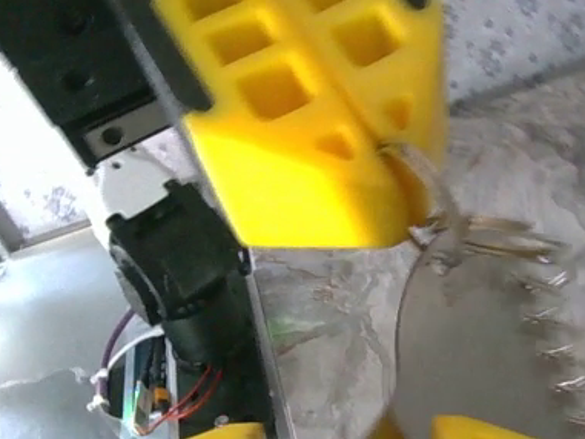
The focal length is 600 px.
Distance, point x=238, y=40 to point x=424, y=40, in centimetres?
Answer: 3.3 centimetres
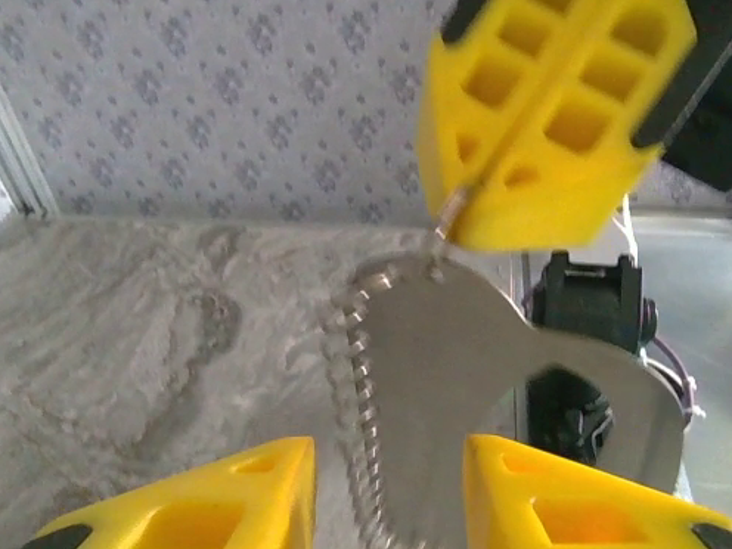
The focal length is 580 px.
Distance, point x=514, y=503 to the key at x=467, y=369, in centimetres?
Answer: 5.9 centimetres
